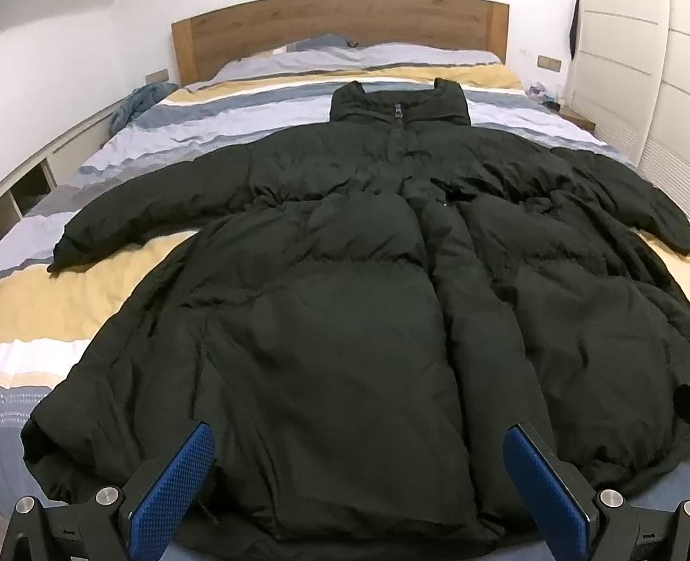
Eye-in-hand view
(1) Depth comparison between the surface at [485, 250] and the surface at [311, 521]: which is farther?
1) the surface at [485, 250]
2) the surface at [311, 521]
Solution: 1) the surface at [485, 250]
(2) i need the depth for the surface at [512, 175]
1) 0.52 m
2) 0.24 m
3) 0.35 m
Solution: 3) 0.35 m
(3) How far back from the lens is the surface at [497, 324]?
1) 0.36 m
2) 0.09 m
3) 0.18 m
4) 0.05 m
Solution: 3) 0.18 m
